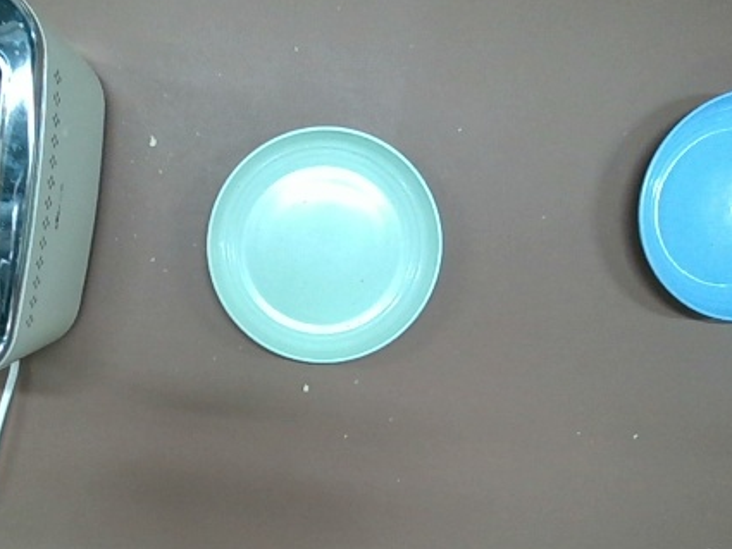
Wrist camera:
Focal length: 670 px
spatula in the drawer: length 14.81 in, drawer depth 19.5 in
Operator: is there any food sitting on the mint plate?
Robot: No, the mint plate is empty.
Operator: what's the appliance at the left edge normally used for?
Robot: toasting bread
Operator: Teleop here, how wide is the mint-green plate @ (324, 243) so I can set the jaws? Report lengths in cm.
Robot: 20.1 centimetres
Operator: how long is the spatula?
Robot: 14.81 in
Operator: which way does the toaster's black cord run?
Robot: The cord is white, not black, and it runs down from the toaster's lower end out of the left side of the frame.
